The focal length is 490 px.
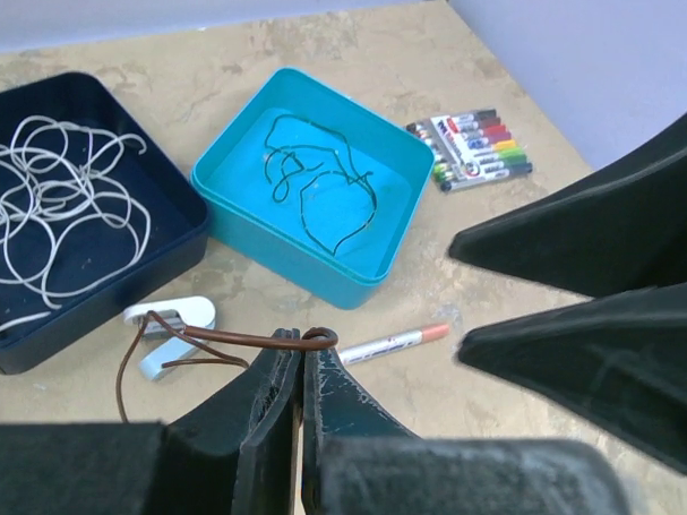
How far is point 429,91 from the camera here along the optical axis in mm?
636

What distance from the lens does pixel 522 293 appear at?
52.1cm

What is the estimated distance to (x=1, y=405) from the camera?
31.9 cm

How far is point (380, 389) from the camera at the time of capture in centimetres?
41.7

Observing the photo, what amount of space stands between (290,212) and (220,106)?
0.473 feet

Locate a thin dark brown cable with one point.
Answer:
[239,340]

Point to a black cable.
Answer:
(303, 194)

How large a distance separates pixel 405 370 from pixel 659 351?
30.7 cm

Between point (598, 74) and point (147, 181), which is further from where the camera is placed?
point (598, 74)

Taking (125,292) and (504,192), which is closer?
(125,292)

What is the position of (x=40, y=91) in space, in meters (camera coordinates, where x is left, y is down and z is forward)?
(0.249, -0.136, 0.388)

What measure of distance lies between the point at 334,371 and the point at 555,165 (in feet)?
2.060

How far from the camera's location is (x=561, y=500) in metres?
0.031

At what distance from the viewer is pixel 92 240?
15.38 inches

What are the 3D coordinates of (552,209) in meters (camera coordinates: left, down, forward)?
(-0.077, -0.018, 0.182)

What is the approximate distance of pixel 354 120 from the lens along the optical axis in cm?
50.8

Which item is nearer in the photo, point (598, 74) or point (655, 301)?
point (655, 301)

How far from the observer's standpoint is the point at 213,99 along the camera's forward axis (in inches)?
20.10

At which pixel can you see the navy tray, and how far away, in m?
[181, 247], 0.364 m

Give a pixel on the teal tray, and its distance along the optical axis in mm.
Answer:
(295, 247), 396 mm

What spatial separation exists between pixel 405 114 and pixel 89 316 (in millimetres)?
424
